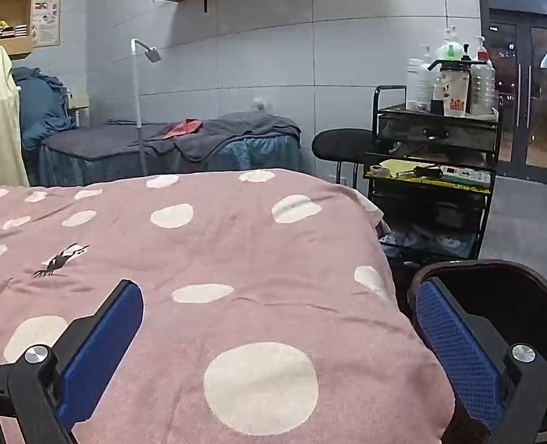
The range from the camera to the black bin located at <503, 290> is 424mm.
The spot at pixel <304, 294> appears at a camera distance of 292mm.
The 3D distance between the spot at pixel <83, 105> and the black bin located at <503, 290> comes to 3147mm.
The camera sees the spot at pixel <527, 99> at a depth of 3139mm.
